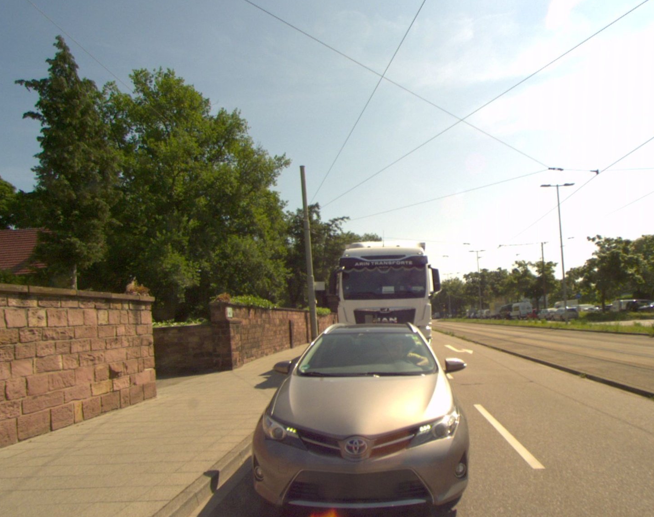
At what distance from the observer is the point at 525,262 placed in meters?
61.5

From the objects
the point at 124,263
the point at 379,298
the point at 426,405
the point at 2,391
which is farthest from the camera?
the point at 124,263

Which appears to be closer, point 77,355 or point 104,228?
point 77,355

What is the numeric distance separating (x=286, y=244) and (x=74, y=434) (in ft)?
109

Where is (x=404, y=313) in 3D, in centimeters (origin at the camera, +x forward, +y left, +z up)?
(1027, -202, -139)

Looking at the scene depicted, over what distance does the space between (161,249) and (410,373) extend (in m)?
23.5

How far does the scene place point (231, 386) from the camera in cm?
1053

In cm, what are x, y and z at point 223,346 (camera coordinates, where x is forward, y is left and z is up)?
(1285, 299, -268)

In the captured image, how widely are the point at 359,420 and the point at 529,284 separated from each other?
65.0 meters

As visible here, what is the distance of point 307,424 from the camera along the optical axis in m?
3.15

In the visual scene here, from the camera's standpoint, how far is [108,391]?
23.7 ft

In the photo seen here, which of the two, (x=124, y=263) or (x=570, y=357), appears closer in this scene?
(x=570, y=357)

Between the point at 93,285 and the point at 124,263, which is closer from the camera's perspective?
the point at 93,285

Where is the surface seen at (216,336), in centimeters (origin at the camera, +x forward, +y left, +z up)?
(1296, 319, -240)

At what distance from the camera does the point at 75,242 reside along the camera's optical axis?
50.2ft

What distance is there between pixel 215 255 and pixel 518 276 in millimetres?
50377

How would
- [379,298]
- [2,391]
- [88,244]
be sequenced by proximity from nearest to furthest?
[2,391]
[379,298]
[88,244]

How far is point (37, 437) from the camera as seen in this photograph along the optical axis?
5786 millimetres

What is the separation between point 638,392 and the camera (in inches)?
263

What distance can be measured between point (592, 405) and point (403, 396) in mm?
5031

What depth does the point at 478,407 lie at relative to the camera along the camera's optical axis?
676 cm

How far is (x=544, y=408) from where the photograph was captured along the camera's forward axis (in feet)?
20.9

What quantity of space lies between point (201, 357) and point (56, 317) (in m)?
7.20
